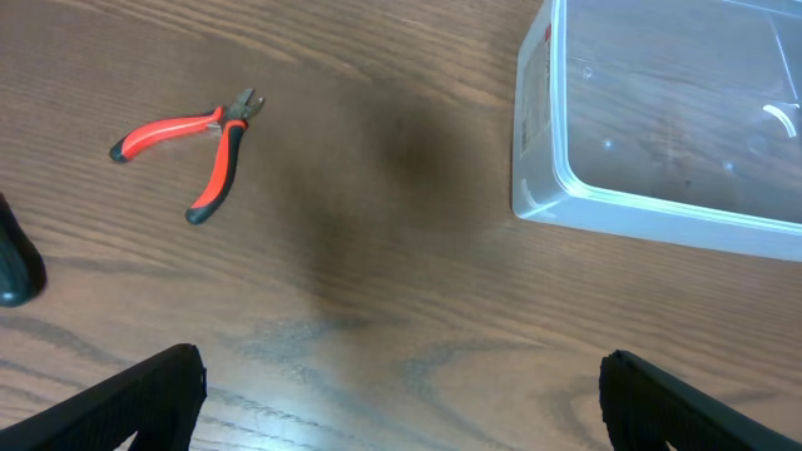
**Question:** To center the gripper on the container at <658, 143>, go left or right?
**Answer:** right

**Question:** Is the red pliers at <229, 118> left or right of the robot hand?
**Answer:** left

**Question:** Would a 50 cm advance of the TCP along its approach vector fall short of the red pliers at <229, 118>? (Y/N)
**Answer:** N

**Question:** The container at <658, 143>: still ahead of the fingertips after they advance 20 cm in the direction they face? (Y/N)
**Answer:** Y

**Question:** in gripper frame, up/down to the red pliers at <229, 118>? Report lengths in centimeters.
**Answer:** 1.1 cm up

